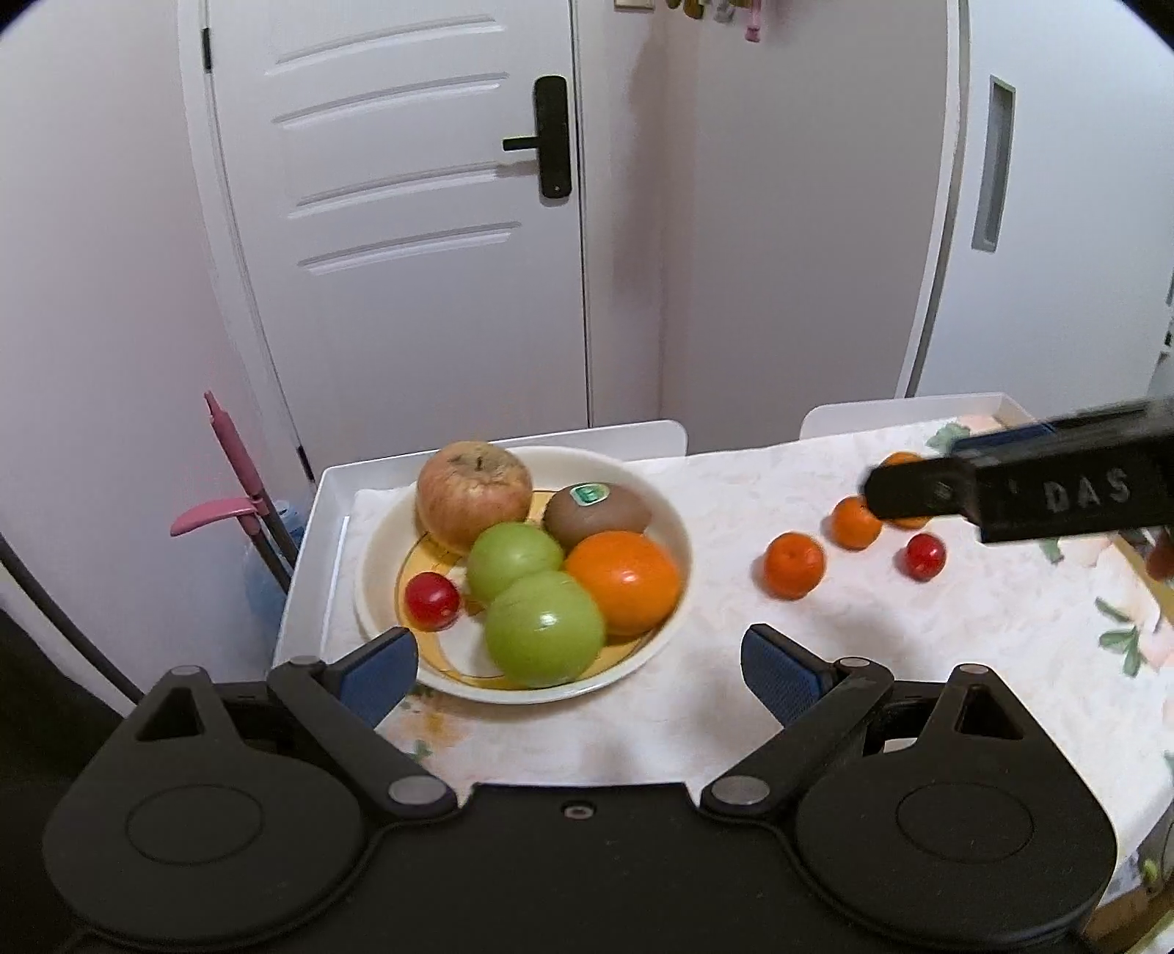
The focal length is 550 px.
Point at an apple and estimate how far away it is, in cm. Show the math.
Pixel: (472, 491)
Edges: (418, 523), (521, 461)
Size in pixels = √((521 − 418)² + (523 − 461)²) = 120 px
True size ≈ 7.2 cm
Distance = focal length × true size / size in pixels = 550 × 7.2 / 120 = 33.0 cm
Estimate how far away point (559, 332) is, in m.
1.241
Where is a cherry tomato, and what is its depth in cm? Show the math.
Pixel: (434, 601)
Edges: (417, 573), (445, 628)
Size in pixels = √((445 − 417)² + (628 − 573)²) = 62 px
True size ≈ 3.4 cm
Distance = focal length × true size / size in pixels = 550 × 3.4 / 62 = 30.2 cm
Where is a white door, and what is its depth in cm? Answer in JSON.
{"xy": [410, 221], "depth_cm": 100.3}
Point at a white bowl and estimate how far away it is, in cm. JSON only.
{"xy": [671, 528], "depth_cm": 33.2}
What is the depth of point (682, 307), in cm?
113.2
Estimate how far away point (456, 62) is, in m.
0.794
